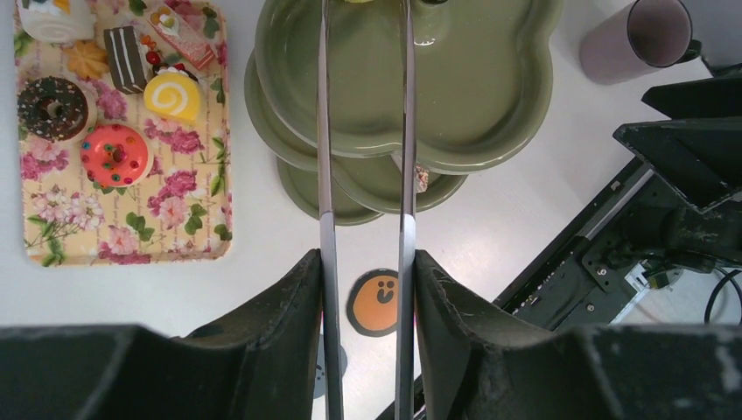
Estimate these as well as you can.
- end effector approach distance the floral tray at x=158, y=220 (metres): 0.19
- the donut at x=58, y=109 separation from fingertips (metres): 0.44
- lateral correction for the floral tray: left
